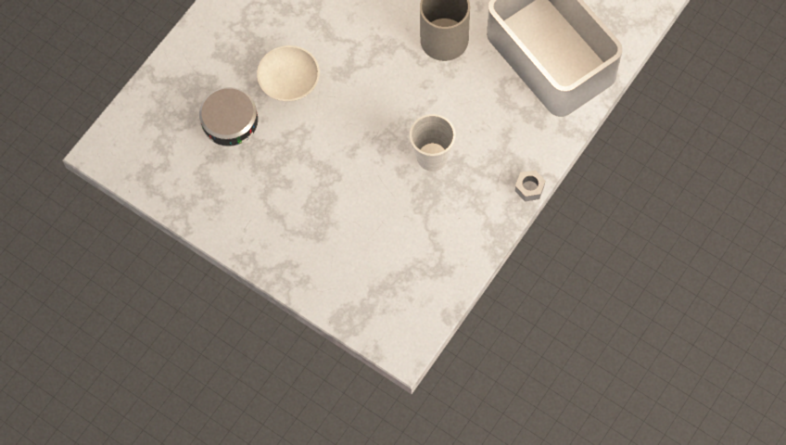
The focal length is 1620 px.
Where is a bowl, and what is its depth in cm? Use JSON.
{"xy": [288, 73], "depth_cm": 245.3}
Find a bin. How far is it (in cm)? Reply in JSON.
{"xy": [555, 49], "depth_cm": 246.0}
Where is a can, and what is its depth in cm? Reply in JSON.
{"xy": [228, 116], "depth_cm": 239.3}
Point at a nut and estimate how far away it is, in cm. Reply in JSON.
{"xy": [529, 178], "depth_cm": 237.1}
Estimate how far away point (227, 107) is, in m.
2.40
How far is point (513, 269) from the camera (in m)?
3.28
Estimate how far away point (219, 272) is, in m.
3.29
